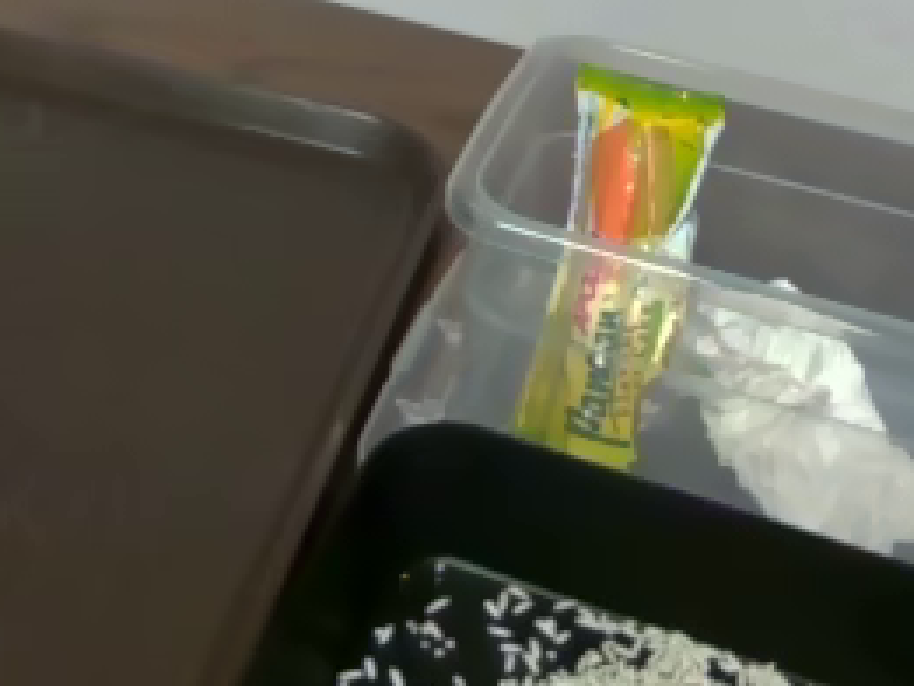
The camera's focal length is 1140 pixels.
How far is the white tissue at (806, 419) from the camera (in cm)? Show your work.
True span ≈ 4.6 cm
Endpoints: (728, 465), (867, 384)
Span in pixels = √((867 - 728)² + (465 - 384)²) = 161 px
Depth = focal length · true span / span in pixels = 1140 · 4.6 / 161 = 32.6 cm
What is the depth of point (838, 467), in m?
0.328
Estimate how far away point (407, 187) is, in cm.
47.5
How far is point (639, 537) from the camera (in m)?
0.289
